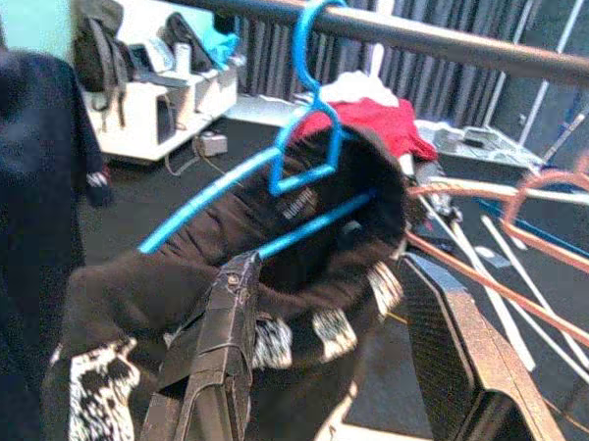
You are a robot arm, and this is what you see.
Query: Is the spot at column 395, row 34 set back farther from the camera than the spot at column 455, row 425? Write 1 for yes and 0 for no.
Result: 1
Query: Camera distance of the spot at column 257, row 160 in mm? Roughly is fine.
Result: 274 mm
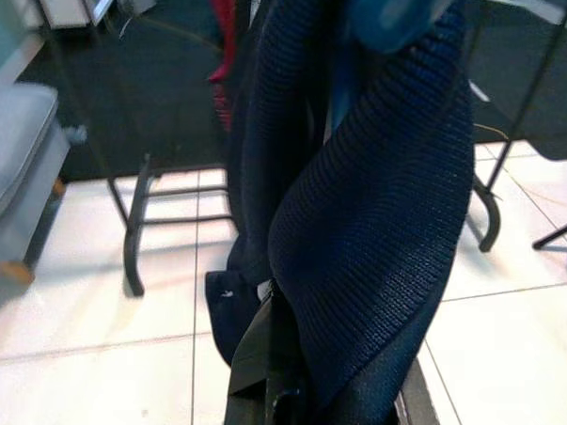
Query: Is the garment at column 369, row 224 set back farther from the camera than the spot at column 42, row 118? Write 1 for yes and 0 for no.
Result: 0
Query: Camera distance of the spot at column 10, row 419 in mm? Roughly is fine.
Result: 777 mm
